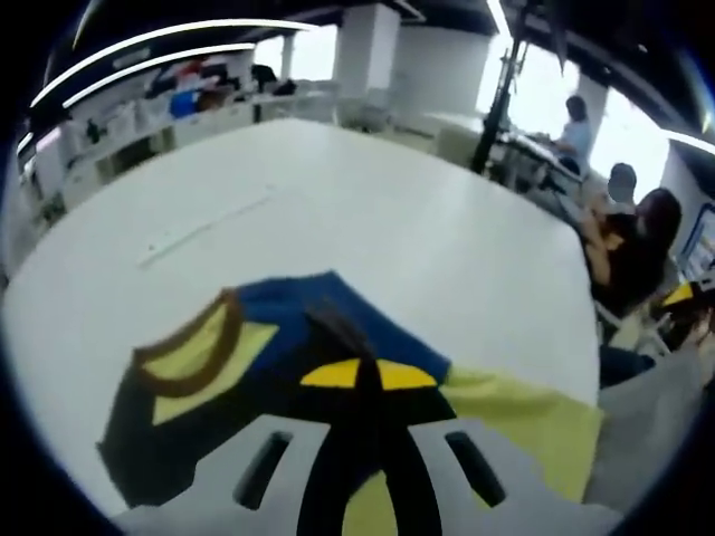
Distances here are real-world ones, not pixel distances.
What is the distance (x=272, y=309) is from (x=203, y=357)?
3.13 inches

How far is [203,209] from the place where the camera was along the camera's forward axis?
0.316 metres

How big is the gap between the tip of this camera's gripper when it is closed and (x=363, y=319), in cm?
8.4

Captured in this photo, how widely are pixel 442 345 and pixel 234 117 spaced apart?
236.2cm

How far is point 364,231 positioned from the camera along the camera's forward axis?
317mm

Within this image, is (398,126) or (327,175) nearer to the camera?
(327,175)

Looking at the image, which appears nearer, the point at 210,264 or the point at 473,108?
the point at 210,264

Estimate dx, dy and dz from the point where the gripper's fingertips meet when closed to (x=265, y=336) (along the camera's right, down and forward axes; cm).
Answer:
(-8.3, 1.3, 5.8)

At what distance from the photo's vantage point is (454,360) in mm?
192

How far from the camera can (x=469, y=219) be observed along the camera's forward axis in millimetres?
387

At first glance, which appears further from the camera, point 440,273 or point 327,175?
point 327,175

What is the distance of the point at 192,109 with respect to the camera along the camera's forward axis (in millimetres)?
1345

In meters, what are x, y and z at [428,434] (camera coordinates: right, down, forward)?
(0.018, 0.051, 0.055)

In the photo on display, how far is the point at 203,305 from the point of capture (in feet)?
0.646

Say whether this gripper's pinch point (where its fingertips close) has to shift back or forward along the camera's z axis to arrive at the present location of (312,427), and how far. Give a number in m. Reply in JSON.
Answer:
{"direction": "back", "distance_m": 0.066}

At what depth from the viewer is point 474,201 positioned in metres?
0.448

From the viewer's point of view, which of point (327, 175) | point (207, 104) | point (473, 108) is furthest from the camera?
point (473, 108)

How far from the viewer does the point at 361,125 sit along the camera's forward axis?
291.9 cm

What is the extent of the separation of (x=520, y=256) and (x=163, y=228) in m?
0.574

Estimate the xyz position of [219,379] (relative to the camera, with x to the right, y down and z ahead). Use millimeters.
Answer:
(-117, 94, 147)

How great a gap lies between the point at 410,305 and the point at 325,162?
396 mm

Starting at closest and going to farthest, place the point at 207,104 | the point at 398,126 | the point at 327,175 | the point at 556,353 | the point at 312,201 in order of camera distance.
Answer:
the point at 556,353
the point at 312,201
the point at 327,175
the point at 207,104
the point at 398,126

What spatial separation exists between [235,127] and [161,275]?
2165 millimetres

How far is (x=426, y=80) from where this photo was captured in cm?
345.1

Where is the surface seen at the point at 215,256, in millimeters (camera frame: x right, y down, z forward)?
(-183, -7, 248)

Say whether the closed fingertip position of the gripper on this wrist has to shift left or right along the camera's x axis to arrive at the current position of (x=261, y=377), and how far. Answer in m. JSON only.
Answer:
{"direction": "left", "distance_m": 0.078}

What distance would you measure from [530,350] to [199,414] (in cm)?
32.0
